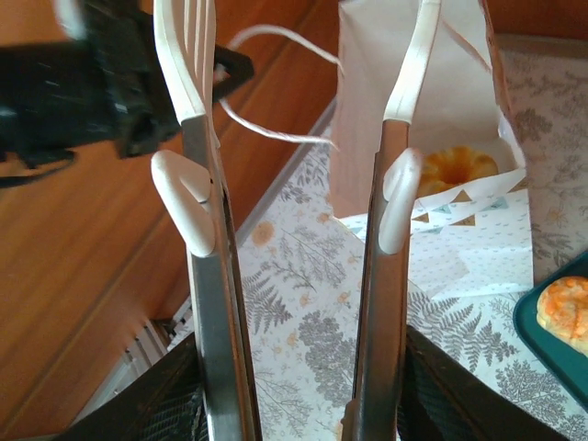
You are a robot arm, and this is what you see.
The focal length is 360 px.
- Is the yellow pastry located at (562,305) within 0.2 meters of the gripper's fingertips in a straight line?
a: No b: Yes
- a: No
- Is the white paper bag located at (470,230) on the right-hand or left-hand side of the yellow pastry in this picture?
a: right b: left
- b: left
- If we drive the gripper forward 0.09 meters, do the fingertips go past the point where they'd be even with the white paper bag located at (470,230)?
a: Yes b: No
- b: No
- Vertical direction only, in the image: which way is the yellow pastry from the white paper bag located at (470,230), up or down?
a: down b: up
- a: down
